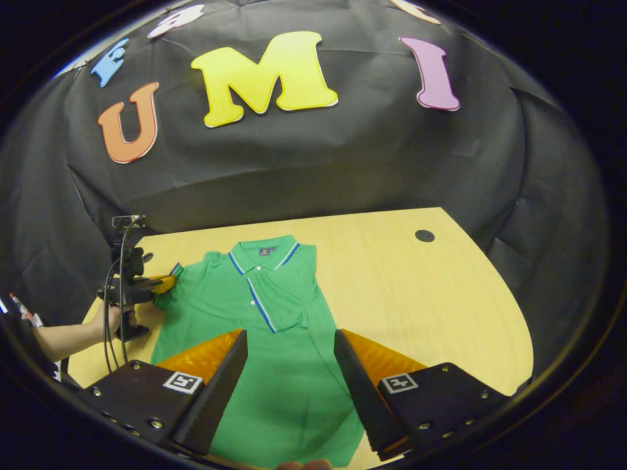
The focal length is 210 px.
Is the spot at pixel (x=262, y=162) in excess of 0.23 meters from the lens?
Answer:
Yes
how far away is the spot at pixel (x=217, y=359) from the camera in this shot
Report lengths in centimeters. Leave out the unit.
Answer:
9.1
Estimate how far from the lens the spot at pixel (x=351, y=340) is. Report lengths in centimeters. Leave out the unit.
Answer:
12.4
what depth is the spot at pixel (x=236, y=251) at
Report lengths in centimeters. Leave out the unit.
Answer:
50.4
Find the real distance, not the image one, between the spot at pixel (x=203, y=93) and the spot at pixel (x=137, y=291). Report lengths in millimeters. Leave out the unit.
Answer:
561
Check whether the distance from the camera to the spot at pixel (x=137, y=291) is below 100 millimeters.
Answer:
No
